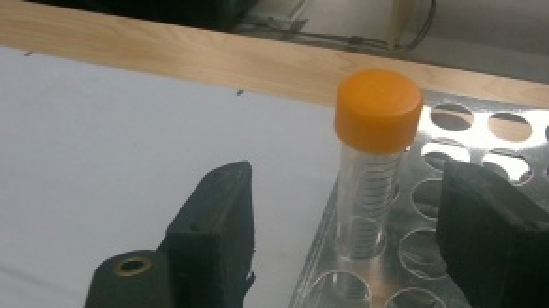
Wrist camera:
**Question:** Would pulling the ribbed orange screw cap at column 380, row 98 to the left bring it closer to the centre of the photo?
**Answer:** Yes.

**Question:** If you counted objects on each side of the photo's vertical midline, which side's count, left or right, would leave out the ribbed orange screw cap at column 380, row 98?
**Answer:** Left.

